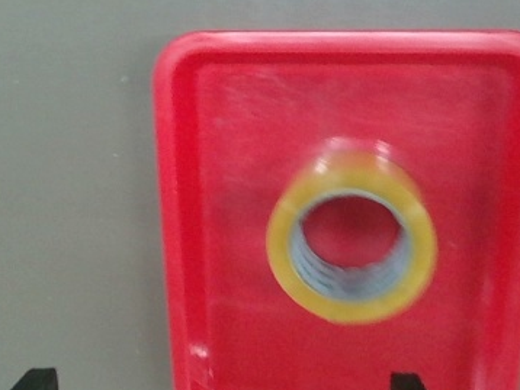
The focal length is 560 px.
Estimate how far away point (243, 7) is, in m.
0.388
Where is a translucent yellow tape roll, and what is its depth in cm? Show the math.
Pixel: (374, 292)
Endpoints: (312, 165), (388, 317)
Size in pixels = √((388 - 312)² + (317 - 165)²) = 170 px
Real size ≈ 11.7 cm
Distance = focal length × real size / size in pixels = 560 × 11.7 / 170 = 38.5 cm
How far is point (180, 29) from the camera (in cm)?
40.0
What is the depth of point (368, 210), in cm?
41.8
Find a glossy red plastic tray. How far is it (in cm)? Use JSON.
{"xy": [252, 103], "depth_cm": 40.7}
